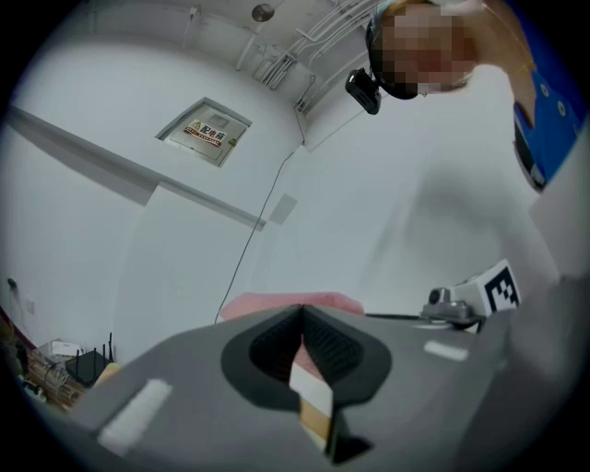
Q: I'm trying to tell which is farther from the camera, the spot at column 396, row 311 or the spot at column 184, row 142.
A: That would be the spot at column 184, row 142.
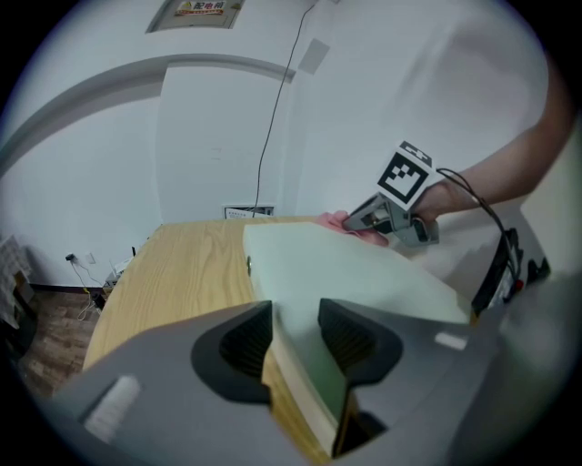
Q: I'm trying to tell which is farther from the camera, the spot at column 196, row 300 or the spot at column 234, row 315.
A: That would be the spot at column 196, row 300.
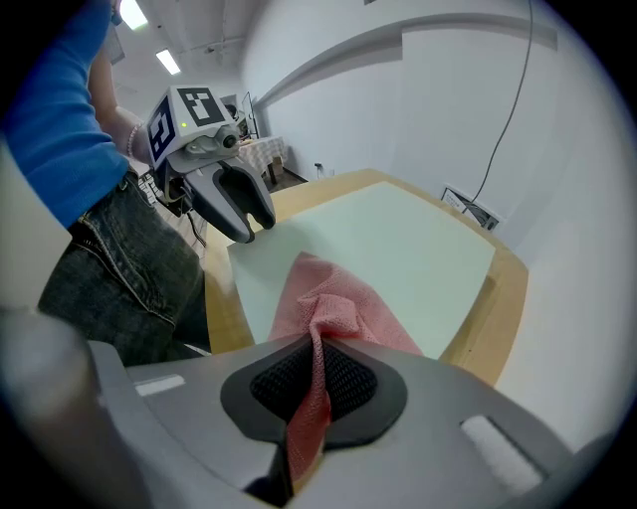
Q: I'm trying to tell which is farther from the camera, the spot at column 418, row 327 or the spot at column 248, row 335.
A: That would be the spot at column 248, row 335.
